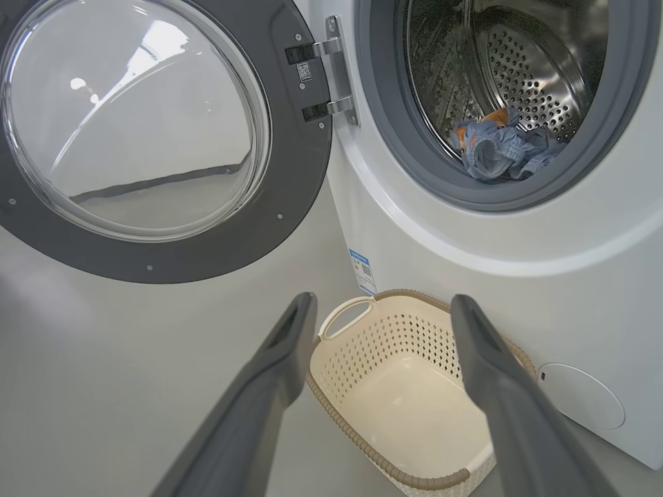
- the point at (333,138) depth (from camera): 0.526m
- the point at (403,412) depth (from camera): 0.502m
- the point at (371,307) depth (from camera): 0.536m
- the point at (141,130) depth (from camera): 0.401m
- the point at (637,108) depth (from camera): 0.213m
